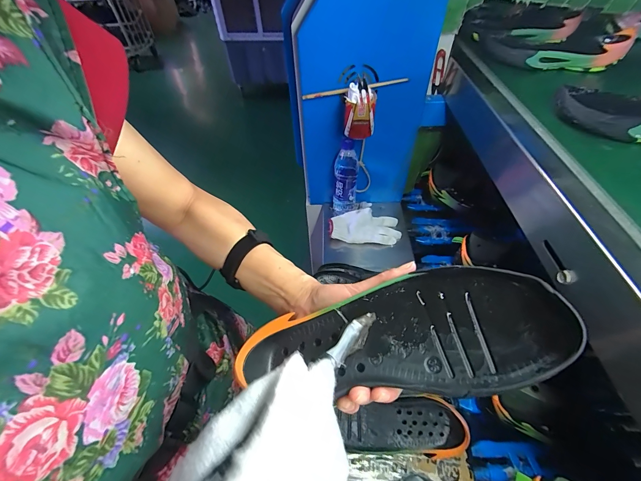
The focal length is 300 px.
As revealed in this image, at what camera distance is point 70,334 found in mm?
157

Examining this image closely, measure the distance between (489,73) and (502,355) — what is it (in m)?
0.57

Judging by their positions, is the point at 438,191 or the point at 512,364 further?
the point at 438,191

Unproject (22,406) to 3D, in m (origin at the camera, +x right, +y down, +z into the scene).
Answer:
(-0.144, 0.080, 0.144)

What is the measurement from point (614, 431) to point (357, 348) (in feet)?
2.10

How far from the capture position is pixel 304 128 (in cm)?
74.4

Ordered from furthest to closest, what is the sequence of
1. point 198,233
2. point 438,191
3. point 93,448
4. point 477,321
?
point 438,191 → point 198,233 → point 477,321 → point 93,448

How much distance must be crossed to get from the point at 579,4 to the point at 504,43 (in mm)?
150

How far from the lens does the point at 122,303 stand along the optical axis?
0.19 m

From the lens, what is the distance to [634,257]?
286 millimetres

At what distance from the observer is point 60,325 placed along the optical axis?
15.4 cm

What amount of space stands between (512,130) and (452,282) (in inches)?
12.89

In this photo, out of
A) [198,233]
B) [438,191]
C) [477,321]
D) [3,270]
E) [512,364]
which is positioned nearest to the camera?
[3,270]

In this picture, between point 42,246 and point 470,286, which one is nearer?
point 42,246

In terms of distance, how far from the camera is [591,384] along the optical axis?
577 millimetres

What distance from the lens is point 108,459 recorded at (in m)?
0.18

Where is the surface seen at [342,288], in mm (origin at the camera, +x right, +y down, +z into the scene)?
(22, 47, 290)

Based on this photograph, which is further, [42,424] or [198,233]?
[198,233]

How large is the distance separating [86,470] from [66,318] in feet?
0.30

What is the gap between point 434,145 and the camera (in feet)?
2.64

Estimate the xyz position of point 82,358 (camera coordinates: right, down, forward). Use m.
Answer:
(-0.133, 0.066, 0.166)

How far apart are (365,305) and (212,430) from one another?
15.1 centimetres

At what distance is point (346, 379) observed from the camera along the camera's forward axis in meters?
0.25
